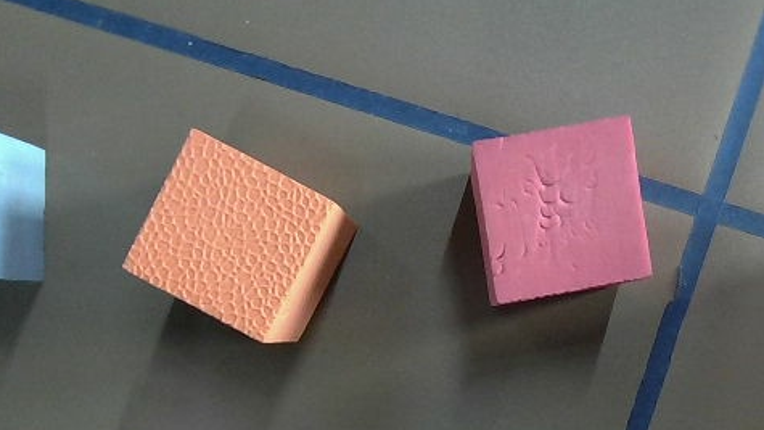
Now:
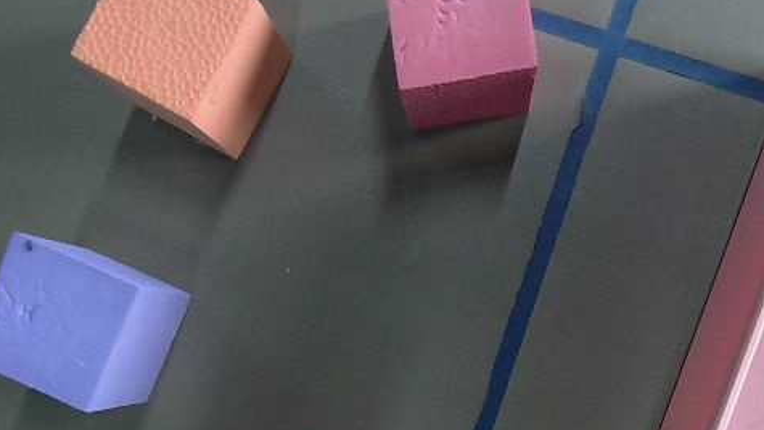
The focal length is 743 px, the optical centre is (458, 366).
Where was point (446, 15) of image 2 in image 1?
[548, 219]
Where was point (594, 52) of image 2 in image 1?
[689, 219]
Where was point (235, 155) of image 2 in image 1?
[296, 338]
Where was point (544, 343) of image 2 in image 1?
out of view
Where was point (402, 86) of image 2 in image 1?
[500, 298]
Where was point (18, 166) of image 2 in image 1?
[50, 350]
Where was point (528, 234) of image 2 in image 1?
[619, 418]
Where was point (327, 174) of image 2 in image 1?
[398, 356]
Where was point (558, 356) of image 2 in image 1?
out of view
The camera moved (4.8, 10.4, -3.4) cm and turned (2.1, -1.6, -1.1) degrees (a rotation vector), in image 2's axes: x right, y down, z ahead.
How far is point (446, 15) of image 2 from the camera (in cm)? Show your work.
Match in image 1: (548, 219)
Lens distortion: small
Without the rotation = (548, 219) rotated by (-2.1, 1.6, 1.1) degrees = (571, 249)
Shift in y = 249 - 15 = 234 px
Pixels from centre = 249 - 366 = -117 px
Depth = (focal length * move down - pixels from centre * move ahead) / shift = (743 * 10.4 - (-117) * (-3.4)) / 234 = (7727.2 - 397.8) / 234 = 7329.4 / 234 = 31.3 cm
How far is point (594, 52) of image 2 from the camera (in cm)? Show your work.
Match in image 1: (689, 219)
Lens distortion: small
Without the rotation = (689, 219) rotated by (-2.1, 1.6, 1.1) degrees = (713, 251)
Shift in y = 251 - 52 = 199 px
Pixels from centre = 251 - 366 = -115 px
Depth = (focal length * move down - pixels from centre * move ahead) / shift = (743 * 10.4 - (-115) * (-3.4)) / 199 = (7727.2 - 391) / 199 = 7336.2 / 199 = 36.9 cm
